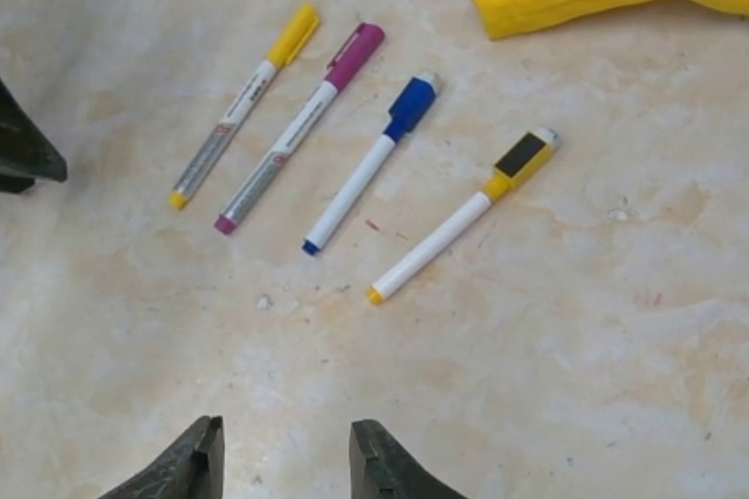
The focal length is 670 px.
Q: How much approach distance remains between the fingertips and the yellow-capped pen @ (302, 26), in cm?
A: 30.5 cm
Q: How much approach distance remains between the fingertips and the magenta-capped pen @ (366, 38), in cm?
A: 27.8 cm
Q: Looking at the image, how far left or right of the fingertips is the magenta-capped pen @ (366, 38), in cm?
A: 3.8 cm to the right
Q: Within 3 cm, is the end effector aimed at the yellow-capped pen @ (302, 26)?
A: no
